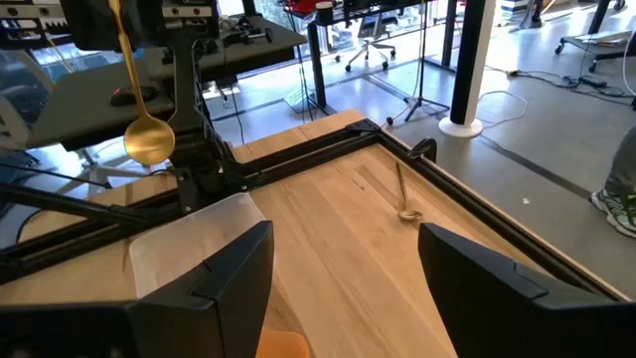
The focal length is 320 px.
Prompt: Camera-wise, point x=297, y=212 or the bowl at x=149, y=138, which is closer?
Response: bowl at x=149, y=138

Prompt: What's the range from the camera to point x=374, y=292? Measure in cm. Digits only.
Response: 43.2

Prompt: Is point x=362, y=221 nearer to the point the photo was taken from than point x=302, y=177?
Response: yes

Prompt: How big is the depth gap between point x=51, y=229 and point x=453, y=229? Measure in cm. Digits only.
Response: 9.2

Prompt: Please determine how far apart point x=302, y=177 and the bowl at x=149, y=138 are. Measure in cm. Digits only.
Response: 39.6

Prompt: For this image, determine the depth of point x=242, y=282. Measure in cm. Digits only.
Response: 7.0

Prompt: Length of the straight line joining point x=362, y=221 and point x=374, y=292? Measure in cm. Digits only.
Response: 13.5

